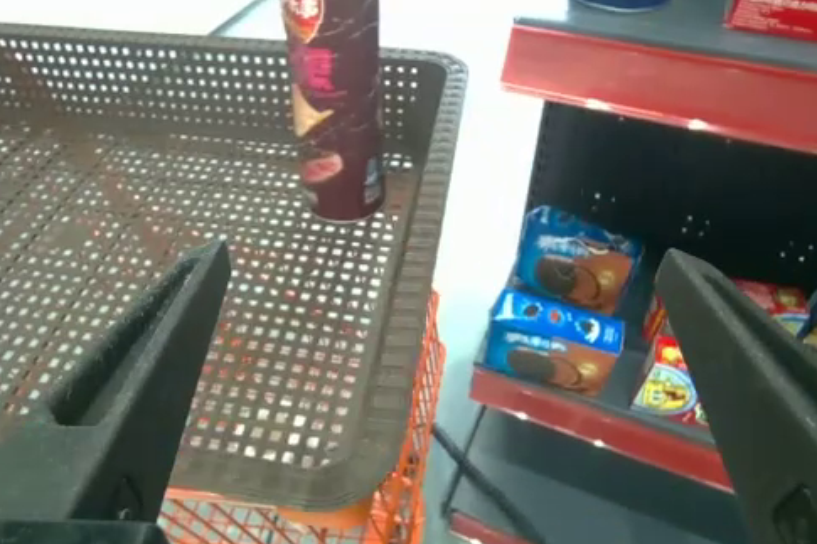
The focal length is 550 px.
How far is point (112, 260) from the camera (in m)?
0.391
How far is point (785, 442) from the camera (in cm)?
8.4
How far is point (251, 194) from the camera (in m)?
0.432
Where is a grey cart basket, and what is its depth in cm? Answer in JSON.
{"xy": [29, 240], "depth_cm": 40.5}
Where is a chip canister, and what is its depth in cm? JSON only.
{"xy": [336, 103], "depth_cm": 33.0}
